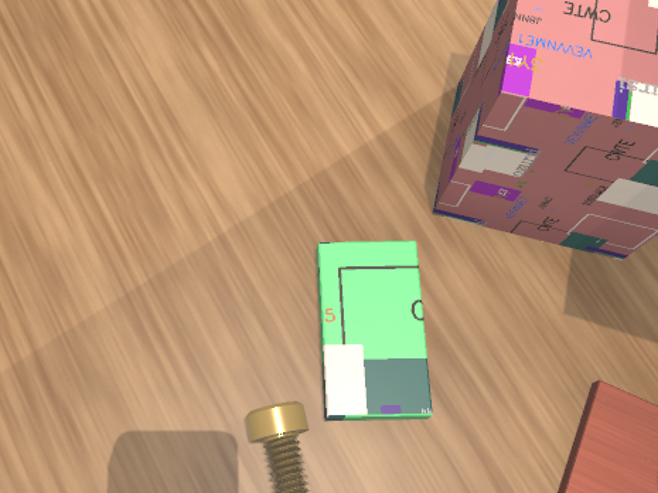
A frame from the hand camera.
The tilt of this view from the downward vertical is 19 degrees.
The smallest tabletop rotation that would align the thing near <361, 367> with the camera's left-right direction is 87 degrees.
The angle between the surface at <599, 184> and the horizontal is 90 degrees.
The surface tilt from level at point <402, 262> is 0 degrees.
